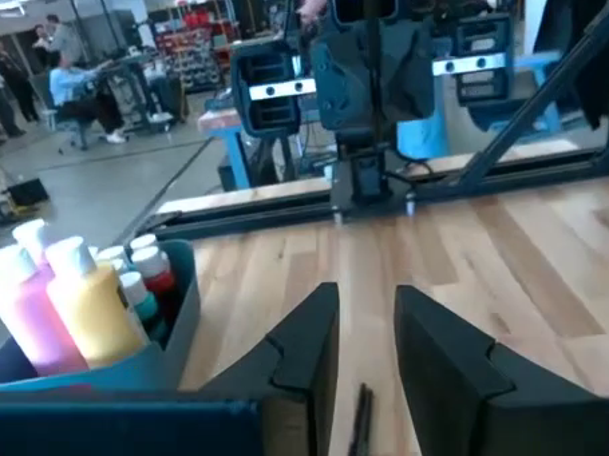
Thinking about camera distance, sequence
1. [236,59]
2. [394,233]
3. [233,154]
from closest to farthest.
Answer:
[236,59], [394,233], [233,154]

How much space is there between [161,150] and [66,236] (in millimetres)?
1917

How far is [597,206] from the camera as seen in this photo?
0.537 m

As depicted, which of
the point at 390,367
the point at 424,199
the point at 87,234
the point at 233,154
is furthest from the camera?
the point at 87,234

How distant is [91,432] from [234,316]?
468 mm

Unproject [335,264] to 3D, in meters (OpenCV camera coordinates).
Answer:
(0.040, 0.046, 0.549)

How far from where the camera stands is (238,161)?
1.737 m

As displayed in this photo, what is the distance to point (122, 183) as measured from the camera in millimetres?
4062

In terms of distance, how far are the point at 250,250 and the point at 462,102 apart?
15.71 inches

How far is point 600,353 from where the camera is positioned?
13.22 inches

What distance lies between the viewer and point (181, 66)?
16.992ft

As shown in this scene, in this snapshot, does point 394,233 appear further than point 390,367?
Yes

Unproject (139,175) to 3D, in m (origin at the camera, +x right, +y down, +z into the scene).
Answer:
(-1.544, -0.490, 4.176)

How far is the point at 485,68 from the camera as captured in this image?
0.914 ft

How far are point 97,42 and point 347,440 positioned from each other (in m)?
5.514

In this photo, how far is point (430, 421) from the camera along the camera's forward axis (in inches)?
3.04

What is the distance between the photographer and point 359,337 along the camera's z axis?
416 mm

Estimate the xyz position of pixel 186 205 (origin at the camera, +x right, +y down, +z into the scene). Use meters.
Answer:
(-0.220, -0.042, 0.830)

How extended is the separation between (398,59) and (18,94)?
5.616m

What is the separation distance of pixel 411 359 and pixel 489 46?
0.851 feet

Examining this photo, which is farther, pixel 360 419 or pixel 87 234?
pixel 87 234

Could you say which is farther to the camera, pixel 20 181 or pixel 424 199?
pixel 20 181

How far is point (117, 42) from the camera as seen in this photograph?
4.891 meters
